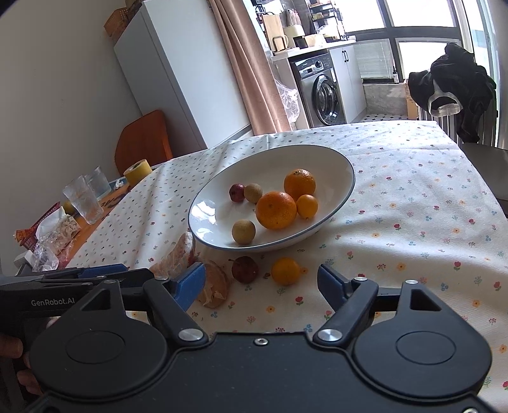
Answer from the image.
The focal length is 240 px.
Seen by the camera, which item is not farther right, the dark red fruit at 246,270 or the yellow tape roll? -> The yellow tape roll
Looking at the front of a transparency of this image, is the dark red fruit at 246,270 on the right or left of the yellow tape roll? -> Right
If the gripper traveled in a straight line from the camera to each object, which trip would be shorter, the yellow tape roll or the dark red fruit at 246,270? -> The dark red fruit
